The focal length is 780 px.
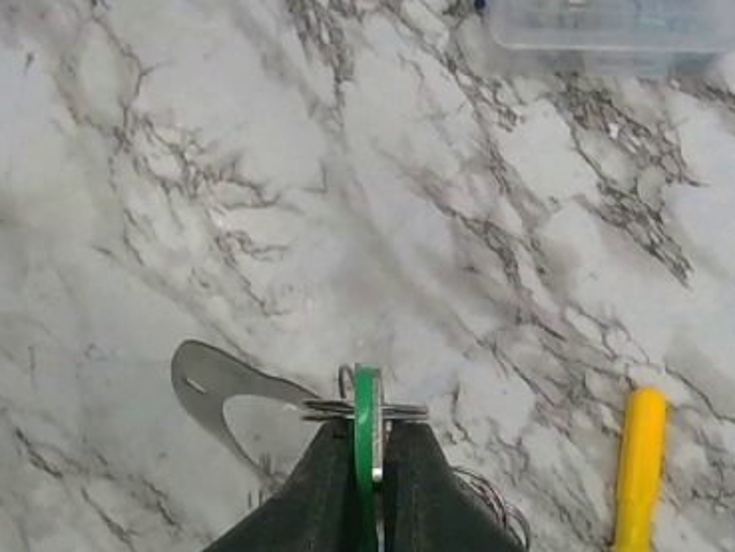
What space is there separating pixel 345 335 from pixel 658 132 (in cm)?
20.3

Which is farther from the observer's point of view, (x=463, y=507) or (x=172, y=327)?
(x=172, y=327)

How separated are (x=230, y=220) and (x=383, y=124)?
93mm

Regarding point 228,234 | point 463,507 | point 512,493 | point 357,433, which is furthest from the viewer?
point 228,234

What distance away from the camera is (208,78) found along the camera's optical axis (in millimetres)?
414

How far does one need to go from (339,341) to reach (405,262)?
0.052 meters

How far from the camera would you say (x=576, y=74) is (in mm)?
429

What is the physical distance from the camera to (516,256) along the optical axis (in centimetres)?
39.7

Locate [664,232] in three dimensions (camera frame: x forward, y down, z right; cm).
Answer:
(40.5, -2.3, 15.6)

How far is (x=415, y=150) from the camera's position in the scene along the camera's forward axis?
410mm

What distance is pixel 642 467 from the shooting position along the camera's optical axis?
35.6 centimetres

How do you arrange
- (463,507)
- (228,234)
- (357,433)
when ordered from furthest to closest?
(228,234)
(357,433)
(463,507)

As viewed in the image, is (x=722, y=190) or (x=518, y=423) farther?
(x=722, y=190)

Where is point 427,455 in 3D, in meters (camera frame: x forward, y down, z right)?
(0.117, 0.027, 0.009)

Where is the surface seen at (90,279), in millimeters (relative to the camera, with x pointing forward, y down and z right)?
(383, 2, -132)

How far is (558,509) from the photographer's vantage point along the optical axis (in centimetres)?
36.4

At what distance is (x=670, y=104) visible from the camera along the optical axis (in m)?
0.426

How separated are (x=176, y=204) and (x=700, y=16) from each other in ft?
0.917

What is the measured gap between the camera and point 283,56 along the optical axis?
1.377 feet

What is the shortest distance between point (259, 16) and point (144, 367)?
0.193 meters

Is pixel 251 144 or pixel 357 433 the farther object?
pixel 251 144

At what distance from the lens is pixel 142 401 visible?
369 mm

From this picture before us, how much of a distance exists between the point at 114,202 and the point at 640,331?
0.270 metres
